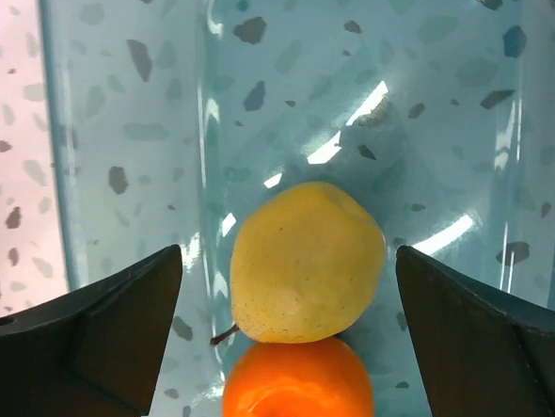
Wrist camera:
| depth to the yellow pear | 0.160 m |
| 3D dist the point at (275, 269) to the point at (88, 53) | 0.190 m |
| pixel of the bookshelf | not found |
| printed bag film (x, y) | not in the image |
| true distance the point at (474, 347) to the round orange fruit @ (298, 394) | 0.124 m |
